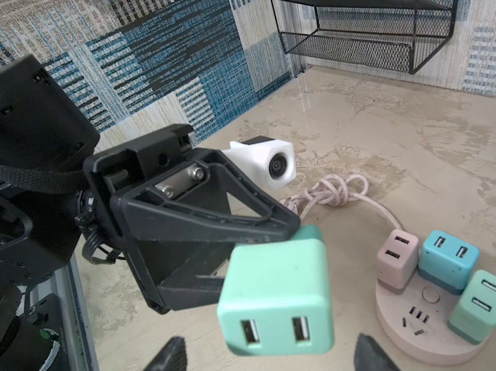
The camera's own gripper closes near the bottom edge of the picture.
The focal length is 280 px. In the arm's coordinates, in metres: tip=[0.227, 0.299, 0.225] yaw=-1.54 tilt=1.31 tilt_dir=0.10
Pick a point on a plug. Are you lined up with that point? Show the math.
Plug: at (278, 296)
Where the gripper would land if lowered vertically: (269, 358)
Error right in the image ≈ 0.007 m
Error up in the image ≈ 0.013 m
Image right, in the arm's axes = (cos(yaw), sin(yaw)) = (cos(-1.54), sin(-1.54)) = (0.031, -1.000)
Image up, in the arm's axes = (-sin(yaw), cos(yaw)) = (1.000, 0.031)
Move = error right * image right + error up * image up = 0.007 * (0.031, -1.000) + 0.013 * (1.000, 0.031) = (0.013, -0.007) m
Target = tip + move = (0.227, 0.299) + (0.013, -0.007) = (0.240, 0.292) m
Length of the move = sqrt(0.013^2 + (-0.007)^2) = 0.015 m
Lined up (within 0.02 m)? 0.015 < 0.02, so yes
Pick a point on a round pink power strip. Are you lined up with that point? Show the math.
Round pink power strip: at (430, 339)
Where the gripper would land if lowered vertically: (269, 358)
Error right in the image ≈ 0.100 m
Error up in the image ≈ 0.065 m
Image right, in the arm's axes = (cos(yaw), sin(yaw)) = (cos(-1.54), sin(-1.54)) = (0.031, -1.000)
Image up, in the arm's axes = (-sin(yaw), cos(yaw)) = (1.000, 0.031)
Move = error right * image right + error up * image up = 0.100 * (0.031, -1.000) + 0.065 * (1.000, 0.031) = (0.068, -0.098) m
Target = tip + move = (0.227, 0.299) + (0.068, -0.098) = (0.295, 0.201) m
Length of the move = sqrt(0.068^2 + (-0.098)^2) = 0.119 m
Lined up (within 0.02 m)? 0.119 >= 0.02, so no
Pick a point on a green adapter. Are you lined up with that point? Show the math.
Green adapter: at (479, 304)
Where the gripper would land if lowered vertically: (269, 358)
Error right in the image ≈ 0.132 m
Error up in the image ≈ 0.068 m
Image right, in the arm's axes = (cos(yaw), sin(yaw)) = (cos(-1.54), sin(-1.54)) = (0.031, -1.000)
Image up, in the arm's axes = (-sin(yaw), cos(yaw)) = (1.000, 0.031)
Move = error right * image right + error up * image up = 0.132 * (0.031, -1.000) + 0.068 * (1.000, 0.031) = (0.072, -0.130) m
Target = tip + move = (0.227, 0.299) + (0.072, -0.130) = (0.299, 0.169) m
Length of the move = sqrt(0.072^2 + (-0.130)^2) = 0.149 m
Lined up (within 0.02 m)? 0.149 >= 0.02, so no
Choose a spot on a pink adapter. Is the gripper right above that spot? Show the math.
Pink adapter: at (397, 254)
Where the gripper would land if lowered vertically: (269, 358)
Error right in the image ≈ 0.088 m
Error up in the image ≈ 0.119 m
Image right, in the arm's axes = (cos(yaw), sin(yaw)) = (cos(-1.54), sin(-1.54)) = (0.031, -1.000)
Image up, in the arm's axes = (-sin(yaw), cos(yaw)) = (1.000, 0.031)
Move = error right * image right + error up * image up = 0.088 * (0.031, -1.000) + 0.119 * (1.000, 0.031) = (0.122, -0.084) m
Target = tip + move = (0.227, 0.299) + (0.122, -0.084) = (0.349, 0.215) m
Length of the move = sqrt(0.122^2 + (-0.084)^2) = 0.148 m
Lined up (within 0.02 m)? 0.148 >= 0.02, so no
